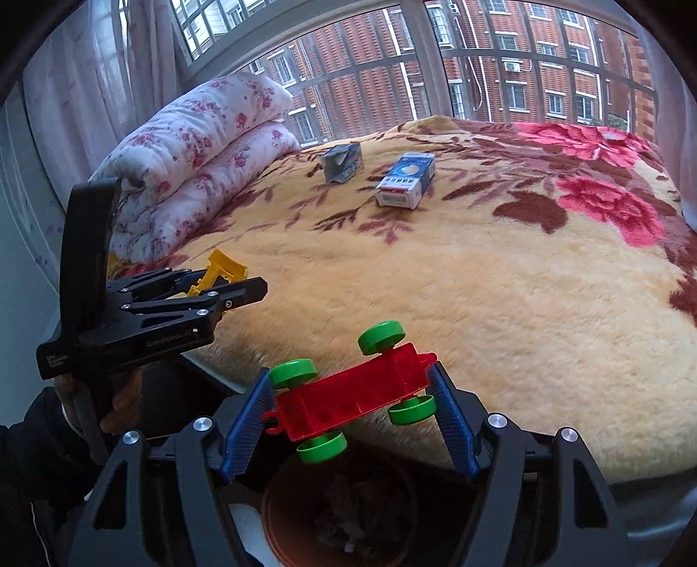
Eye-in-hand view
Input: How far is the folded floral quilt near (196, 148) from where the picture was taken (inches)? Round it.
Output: The folded floral quilt near (196, 148) sits about 17 in away.
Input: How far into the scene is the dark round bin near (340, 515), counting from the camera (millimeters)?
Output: 369 mm or so.
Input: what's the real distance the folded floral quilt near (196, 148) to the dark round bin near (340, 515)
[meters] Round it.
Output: 0.77 m or so.
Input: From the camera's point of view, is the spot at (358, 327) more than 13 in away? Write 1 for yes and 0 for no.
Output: 0
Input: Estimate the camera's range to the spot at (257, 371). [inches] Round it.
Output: Approximately 8 in.
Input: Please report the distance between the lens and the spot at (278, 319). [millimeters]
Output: About 214 mm.
